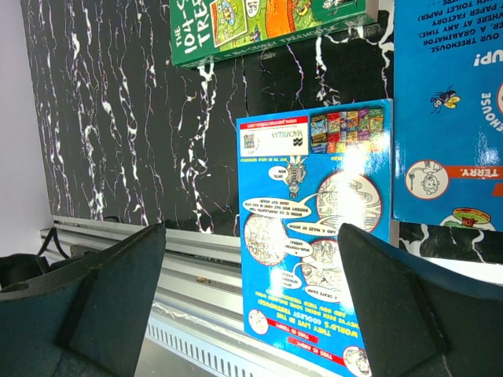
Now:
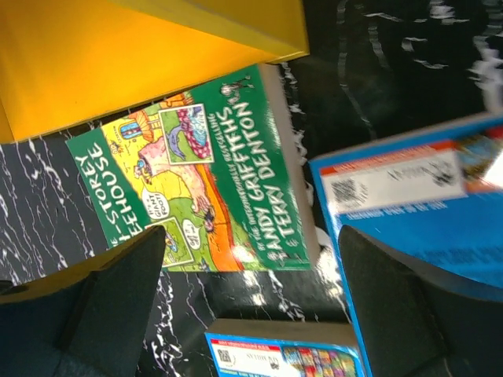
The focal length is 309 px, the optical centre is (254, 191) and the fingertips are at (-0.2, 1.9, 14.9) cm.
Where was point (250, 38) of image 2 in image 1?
out of view
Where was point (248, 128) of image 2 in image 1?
out of view
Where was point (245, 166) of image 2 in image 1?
out of view
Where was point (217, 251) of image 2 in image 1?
[272, 13]
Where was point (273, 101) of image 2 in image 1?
out of view
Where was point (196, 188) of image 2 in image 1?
out of view
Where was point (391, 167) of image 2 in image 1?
out of view
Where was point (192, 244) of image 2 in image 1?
[250, 11]
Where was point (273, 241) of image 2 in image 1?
out of view
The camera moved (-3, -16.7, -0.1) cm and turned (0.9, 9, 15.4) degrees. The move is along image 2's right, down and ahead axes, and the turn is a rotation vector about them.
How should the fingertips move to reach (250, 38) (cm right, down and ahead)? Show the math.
In image 1: out of view, so can't triangulate
Depth ≈ 13.4 cm
Right of the camera = (x - centre x) × depth / focal length = (250 - 254) × 13.4 / 309 = -0.2 cm
Down from the camera = (y - centre y) × depth / focal length = (38 - 191) × 13.4 / 309 = -6.6 cm
Offset = (right, down, depth) - fingertips = (-0.2, -6.6, 13.4) - (-0.2, 1.9, 14.9) = (0.0, -8.5, -1.5) cm
If I closed now, would that point be between the fingertips? no
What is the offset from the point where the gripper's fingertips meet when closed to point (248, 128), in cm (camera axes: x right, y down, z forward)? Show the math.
In image 1: out of view, so can't triangulate
Depth ≈ 18.2 cm
Right of the camera = (x - centre x) × depth / focal length = (248 - 254) × 18.2 / 309 = -0.4 cm
Down from the camera = (y - centre y) × depth / focal length = (128 - 191) × 18.2 / 309 = -3.7 cm
Offset = (right, down, depth) - fingertips = (-0.4, -3.7, 18.2) - (-0.2, 1.9, 14.9) = (-0.2, -5.6, 3.3) cm
If I closed now, would that point be between the fingertips? no
